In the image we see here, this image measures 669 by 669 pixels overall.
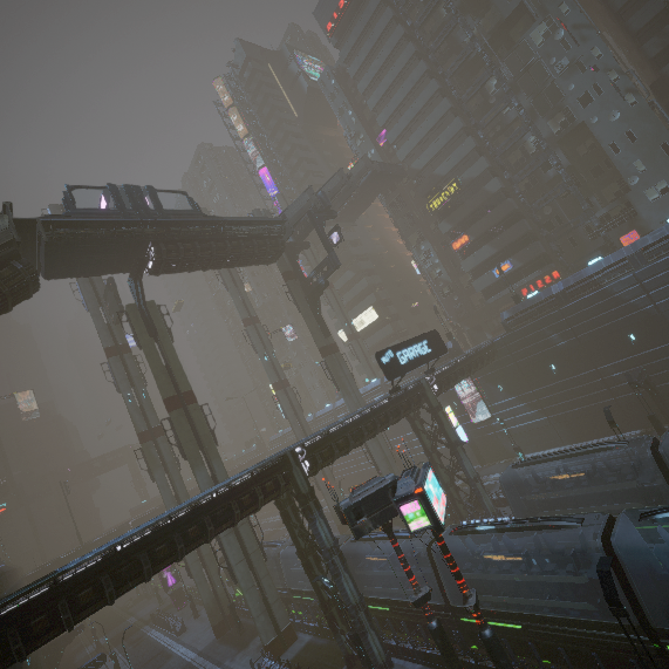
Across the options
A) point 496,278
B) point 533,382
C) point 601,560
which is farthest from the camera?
point 496,278

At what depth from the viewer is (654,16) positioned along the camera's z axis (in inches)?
1393

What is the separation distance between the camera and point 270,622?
25.1 m

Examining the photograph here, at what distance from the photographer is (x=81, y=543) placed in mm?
57950

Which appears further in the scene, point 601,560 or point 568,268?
point 568,268

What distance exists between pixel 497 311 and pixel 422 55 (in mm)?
34453

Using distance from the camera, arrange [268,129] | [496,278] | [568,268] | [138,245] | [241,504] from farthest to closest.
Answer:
[268,129] → [496,278] → [568,268] → [138,245] → [241,504]

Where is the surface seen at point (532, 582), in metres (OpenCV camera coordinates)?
(9.03, 11.33, 16.72)

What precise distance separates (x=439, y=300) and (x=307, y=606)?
3974 centimetres

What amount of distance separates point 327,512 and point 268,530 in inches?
576

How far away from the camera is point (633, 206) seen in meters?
38.7

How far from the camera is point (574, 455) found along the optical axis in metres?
19.6

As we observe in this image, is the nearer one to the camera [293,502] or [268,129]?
[293,502]

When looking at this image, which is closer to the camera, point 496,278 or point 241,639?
point 241,639

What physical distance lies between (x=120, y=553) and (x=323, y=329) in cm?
2716

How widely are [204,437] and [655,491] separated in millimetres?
27697

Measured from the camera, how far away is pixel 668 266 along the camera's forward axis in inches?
1089

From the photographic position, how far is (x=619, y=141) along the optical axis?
37753 mm

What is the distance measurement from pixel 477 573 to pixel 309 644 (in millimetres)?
14804

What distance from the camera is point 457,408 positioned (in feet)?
142

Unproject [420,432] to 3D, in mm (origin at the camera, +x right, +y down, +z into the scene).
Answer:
(7128, 8202, 30873)

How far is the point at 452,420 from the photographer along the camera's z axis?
30070 millimetres

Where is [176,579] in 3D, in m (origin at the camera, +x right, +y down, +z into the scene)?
(-19.51, 30.31, 46.16)
